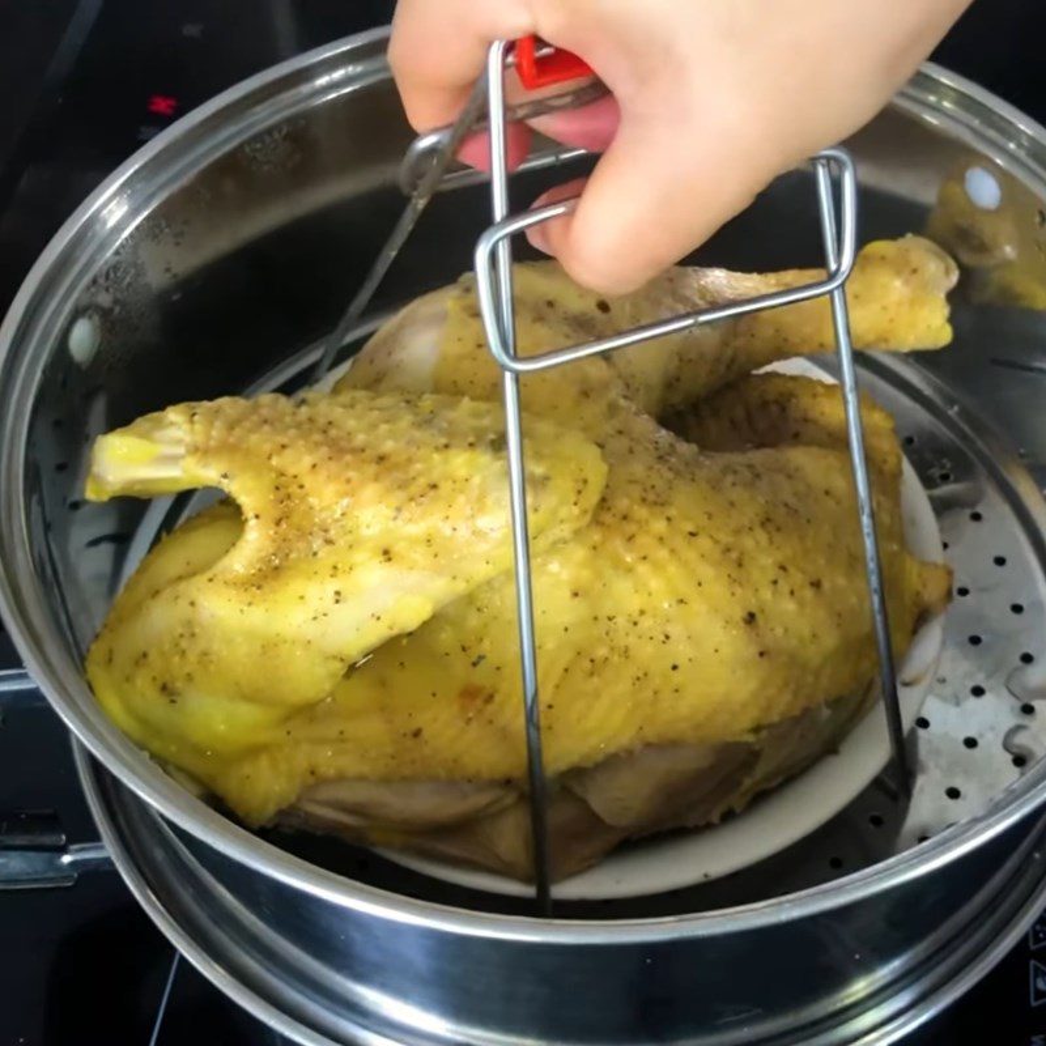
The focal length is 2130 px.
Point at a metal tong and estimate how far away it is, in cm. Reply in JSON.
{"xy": [513, 365], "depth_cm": 47.1}
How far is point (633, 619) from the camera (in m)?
0.544
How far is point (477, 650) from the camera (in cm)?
54.8
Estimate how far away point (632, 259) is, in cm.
45.9
